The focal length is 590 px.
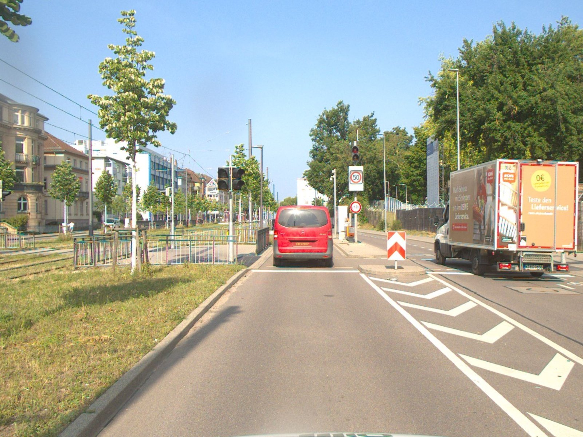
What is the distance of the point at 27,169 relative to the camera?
263ft

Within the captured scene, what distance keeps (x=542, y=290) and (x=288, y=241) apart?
7295 mm

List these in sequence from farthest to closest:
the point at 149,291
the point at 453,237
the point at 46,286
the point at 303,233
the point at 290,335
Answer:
the point at 453,237 → the point at 303,233 → the point at 46,286 → the point at 149,291 → the point at 290,335

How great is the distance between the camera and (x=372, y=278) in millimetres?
15021

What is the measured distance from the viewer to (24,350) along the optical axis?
6.50 meters

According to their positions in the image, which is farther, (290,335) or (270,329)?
(270,329)

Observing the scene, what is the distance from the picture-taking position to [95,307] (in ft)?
30.6

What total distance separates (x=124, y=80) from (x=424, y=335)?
9.73 metres

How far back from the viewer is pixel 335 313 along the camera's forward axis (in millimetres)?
9504

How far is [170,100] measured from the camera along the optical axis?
1460cm

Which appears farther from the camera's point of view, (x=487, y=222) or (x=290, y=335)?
(x=487, y=222)

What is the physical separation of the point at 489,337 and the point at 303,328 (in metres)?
2.46

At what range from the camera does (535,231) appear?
14.4m

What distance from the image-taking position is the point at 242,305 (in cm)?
1013

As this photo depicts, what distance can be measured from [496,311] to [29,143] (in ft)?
267

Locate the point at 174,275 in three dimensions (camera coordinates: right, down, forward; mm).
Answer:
(-3004, 1393, 15273)

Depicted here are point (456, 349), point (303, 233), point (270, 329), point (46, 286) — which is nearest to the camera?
point (456, 349)

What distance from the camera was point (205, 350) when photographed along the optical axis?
6.76 m

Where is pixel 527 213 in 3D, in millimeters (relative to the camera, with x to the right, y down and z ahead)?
(5740, -108, 14127)

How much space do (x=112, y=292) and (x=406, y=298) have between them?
18.6 ft

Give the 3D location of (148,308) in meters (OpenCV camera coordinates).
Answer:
(-2.19, 1.31, 9.08)

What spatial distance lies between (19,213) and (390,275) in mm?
73808

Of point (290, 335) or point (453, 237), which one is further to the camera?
point (453, 237)
